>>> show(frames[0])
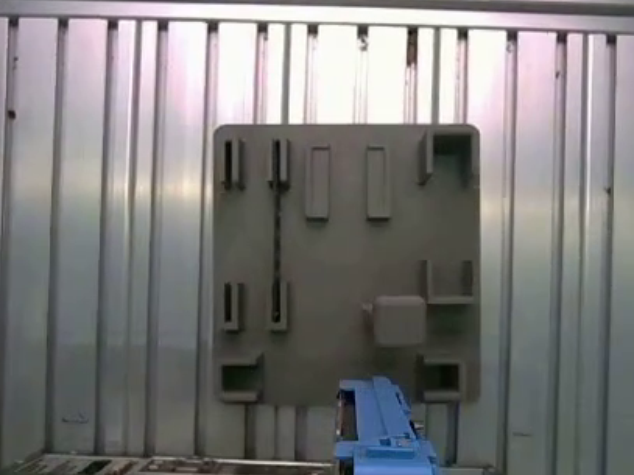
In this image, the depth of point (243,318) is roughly 47.8 cm.
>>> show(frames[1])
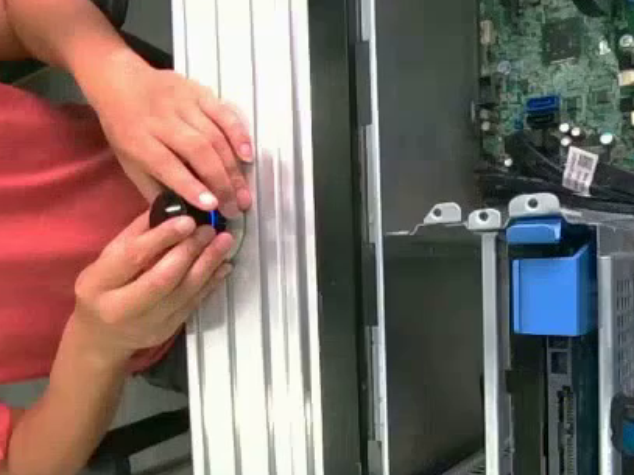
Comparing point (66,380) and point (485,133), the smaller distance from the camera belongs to point (485,133).
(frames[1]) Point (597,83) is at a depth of 32.0 cm.
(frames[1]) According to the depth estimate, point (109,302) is 44.8 cm from the camera.
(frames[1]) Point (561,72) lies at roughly 33.1 cm from the camera.
